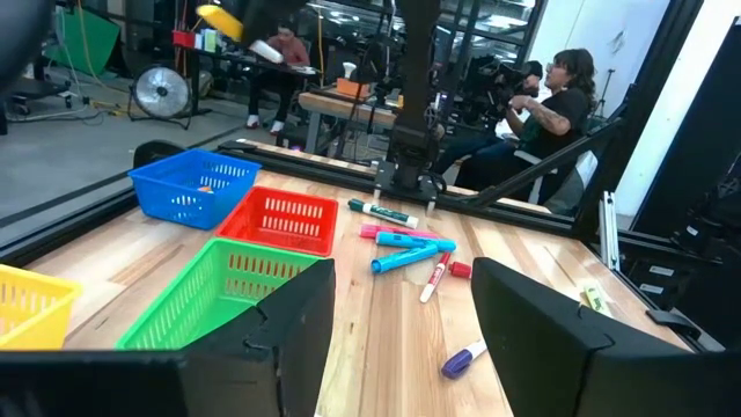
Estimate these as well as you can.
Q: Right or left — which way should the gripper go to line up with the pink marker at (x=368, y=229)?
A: left
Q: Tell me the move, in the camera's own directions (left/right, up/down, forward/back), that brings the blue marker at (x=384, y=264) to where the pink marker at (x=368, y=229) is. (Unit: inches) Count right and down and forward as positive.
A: [-0.8, -1.5, 3.7]
